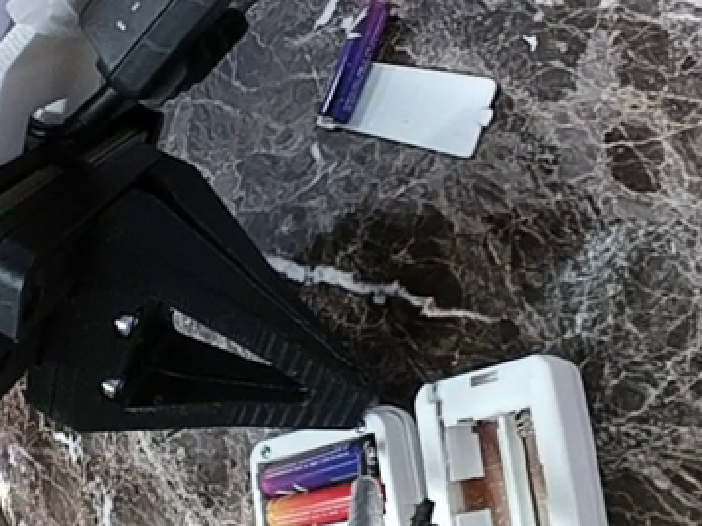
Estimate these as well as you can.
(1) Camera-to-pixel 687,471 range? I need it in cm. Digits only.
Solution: 13.0
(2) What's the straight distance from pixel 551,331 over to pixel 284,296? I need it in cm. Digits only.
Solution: 6.5
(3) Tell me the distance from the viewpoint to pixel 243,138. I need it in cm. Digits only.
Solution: 25.1
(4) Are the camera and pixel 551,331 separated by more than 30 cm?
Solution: no
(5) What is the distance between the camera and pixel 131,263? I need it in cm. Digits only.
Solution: 14.2
